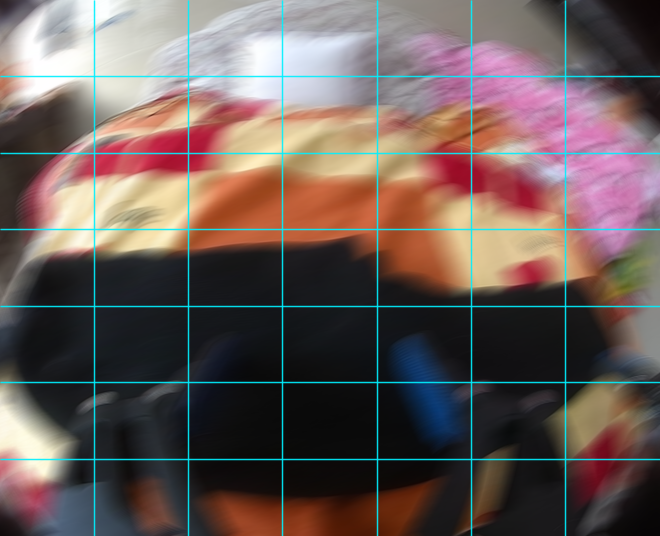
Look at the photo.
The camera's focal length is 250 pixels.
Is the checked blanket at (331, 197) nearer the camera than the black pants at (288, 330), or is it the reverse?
black pants
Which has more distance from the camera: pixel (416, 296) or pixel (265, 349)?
pixel (416, 296)
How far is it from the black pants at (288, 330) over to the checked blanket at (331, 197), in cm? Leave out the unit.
14.8
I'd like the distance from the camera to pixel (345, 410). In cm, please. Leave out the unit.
10.8
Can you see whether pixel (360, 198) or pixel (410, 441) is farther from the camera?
pixel (360, 198)
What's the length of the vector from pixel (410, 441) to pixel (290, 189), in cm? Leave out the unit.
22.2
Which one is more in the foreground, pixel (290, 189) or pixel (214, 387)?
pixel (214, 387)
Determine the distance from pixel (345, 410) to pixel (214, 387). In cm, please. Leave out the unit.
6.2
